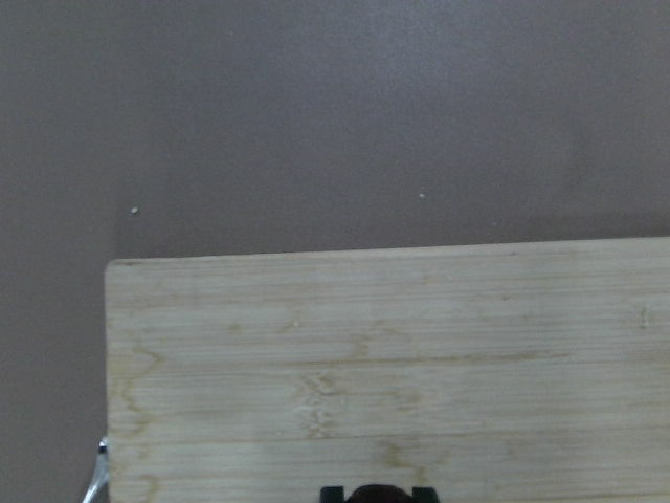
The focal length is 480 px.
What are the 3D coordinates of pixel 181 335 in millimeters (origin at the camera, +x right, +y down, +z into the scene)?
(-54, 30, 169)

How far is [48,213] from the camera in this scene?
0.19 m

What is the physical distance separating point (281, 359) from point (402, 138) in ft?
0.31

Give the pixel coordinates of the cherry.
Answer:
(375, 493)

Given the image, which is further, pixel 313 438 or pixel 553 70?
pixel 553 70

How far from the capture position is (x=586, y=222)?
18.5 cm

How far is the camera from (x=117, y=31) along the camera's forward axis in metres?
0.19

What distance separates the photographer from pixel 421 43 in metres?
0.19

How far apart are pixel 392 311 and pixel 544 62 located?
0.12 meters

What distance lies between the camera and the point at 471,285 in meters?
0.17

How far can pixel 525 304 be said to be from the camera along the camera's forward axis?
16.9 centimetres

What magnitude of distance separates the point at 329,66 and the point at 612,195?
120mm

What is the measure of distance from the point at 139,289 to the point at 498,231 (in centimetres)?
13.4

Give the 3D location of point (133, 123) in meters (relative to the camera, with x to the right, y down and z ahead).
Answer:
(-0.080, -0.050, 0.191)

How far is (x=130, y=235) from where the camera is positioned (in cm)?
18.7

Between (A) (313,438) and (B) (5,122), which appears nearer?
(A) (313,438)

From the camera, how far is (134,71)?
0.19m
